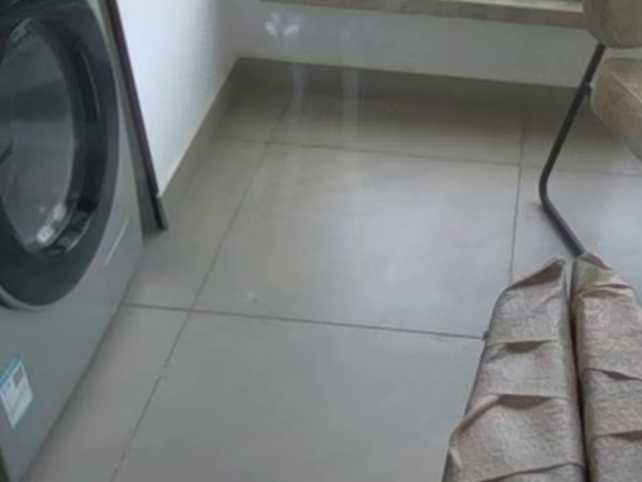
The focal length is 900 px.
The distance from the camera to the spot at [243, 297] is 1.7 m.
The camera's distance to the spot at [231, 201] is greater than its distance to the spot at [99, 57] by 0.4 m.
The distance from the camera to the spot at [304, 371] is 1.6 m.
